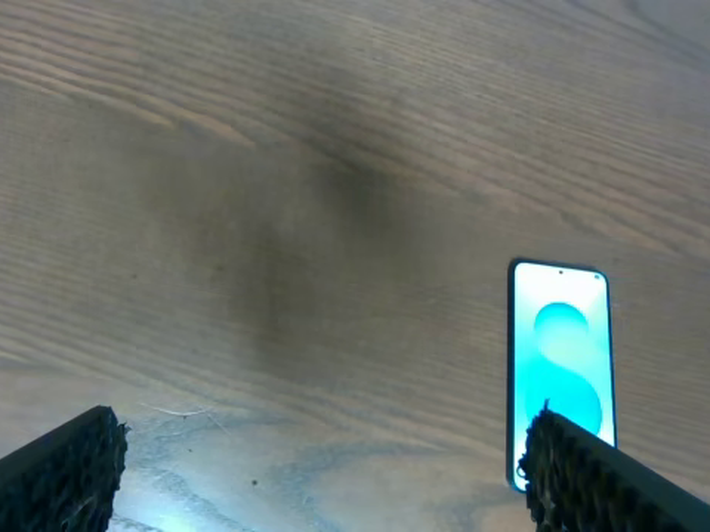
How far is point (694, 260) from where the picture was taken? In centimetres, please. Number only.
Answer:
39.7
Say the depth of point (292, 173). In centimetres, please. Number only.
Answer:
35.3
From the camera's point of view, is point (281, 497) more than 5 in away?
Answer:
Yes.
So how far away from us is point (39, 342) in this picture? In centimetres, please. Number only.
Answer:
29.0
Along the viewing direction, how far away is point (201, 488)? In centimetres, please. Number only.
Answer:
28.7
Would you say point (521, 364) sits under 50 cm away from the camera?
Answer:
Yes.
